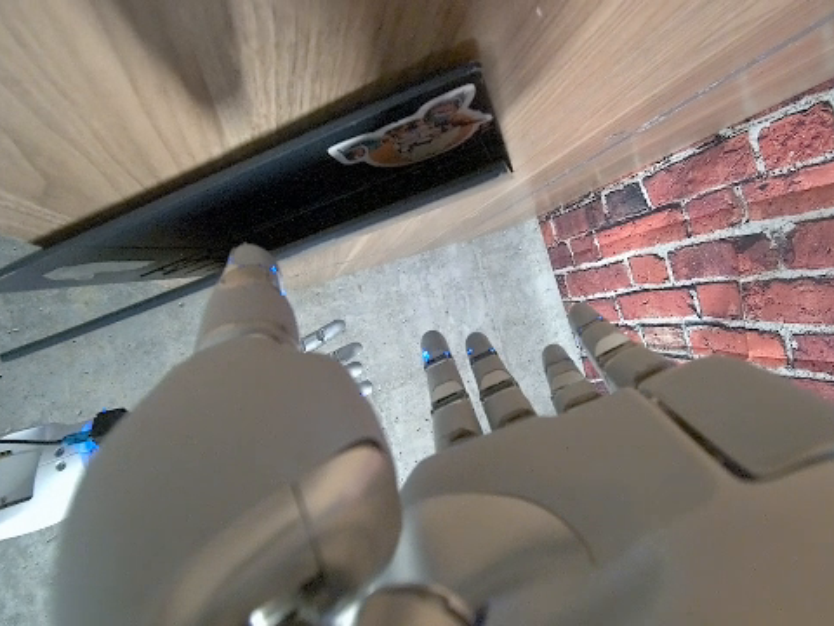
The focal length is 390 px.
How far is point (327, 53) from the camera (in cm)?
12.8
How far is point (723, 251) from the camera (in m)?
0.641
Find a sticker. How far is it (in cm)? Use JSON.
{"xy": [412, 129], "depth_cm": 18.4}
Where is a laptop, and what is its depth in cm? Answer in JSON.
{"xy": [270, 192], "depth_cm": 20.6}
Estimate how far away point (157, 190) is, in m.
0.185
